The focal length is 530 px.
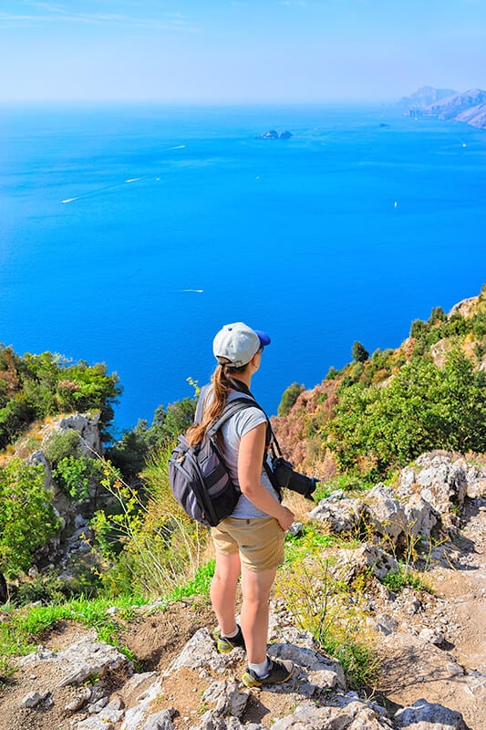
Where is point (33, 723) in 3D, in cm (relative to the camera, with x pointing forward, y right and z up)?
(270, -108, -184)

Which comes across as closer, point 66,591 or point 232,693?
point 232,693

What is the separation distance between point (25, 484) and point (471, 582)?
913 cm

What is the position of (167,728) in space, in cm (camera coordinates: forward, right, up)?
(239, -34, -165)

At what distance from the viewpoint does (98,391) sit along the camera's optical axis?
2211cm

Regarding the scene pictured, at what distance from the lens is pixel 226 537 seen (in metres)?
2.58

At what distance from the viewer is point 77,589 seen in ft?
30.6

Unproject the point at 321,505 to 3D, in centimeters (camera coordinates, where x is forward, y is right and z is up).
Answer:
(514, 77, -137)

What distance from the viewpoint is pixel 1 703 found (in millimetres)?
2805

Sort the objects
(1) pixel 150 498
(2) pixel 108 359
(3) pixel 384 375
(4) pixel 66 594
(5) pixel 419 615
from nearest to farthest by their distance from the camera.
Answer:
(5) pixel 419 615, (1) pixel 150 498, (4) pixel 66 594, (3) pixel 384 375, (2) pixel 108 359

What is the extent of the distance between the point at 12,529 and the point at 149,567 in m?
6.76

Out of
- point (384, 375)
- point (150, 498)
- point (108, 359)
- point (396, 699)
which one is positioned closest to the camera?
point (396, 699)

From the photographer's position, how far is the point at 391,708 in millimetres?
2814

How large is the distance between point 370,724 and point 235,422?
58.8 inches

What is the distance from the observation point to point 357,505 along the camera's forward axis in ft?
15.8

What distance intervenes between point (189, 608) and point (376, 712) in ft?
4.99

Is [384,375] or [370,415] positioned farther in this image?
[384,375]

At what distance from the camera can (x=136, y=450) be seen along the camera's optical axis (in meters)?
21.8

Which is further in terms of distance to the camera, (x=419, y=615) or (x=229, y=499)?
(x=419, y=615)

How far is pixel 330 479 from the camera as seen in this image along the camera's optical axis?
8.41 m

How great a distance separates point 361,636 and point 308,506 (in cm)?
229

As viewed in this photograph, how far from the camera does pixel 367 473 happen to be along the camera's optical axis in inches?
333

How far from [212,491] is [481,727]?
2.03m
